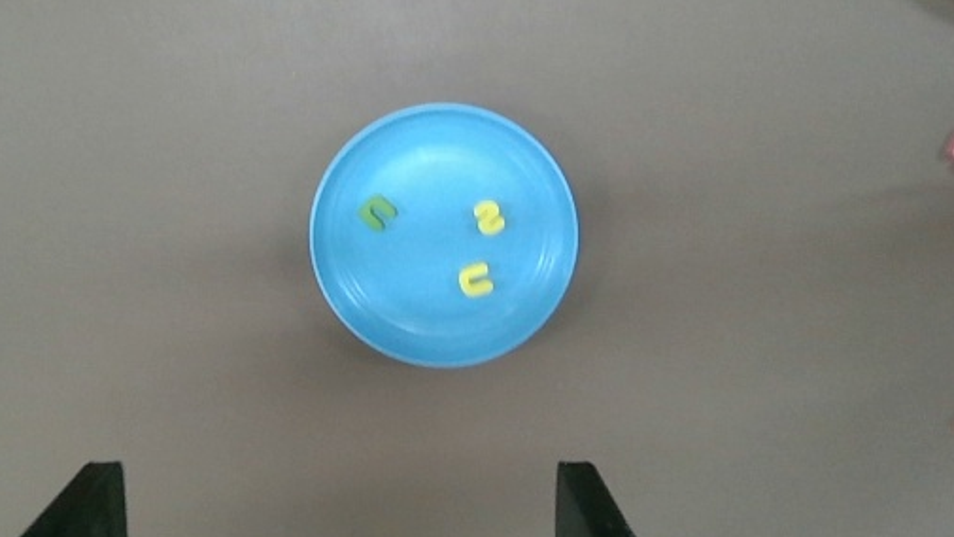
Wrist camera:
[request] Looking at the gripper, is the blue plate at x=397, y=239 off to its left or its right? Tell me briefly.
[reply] The blue plate? right.
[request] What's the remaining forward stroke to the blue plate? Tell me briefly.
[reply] Roughly 0.396 m ahead of the tips.
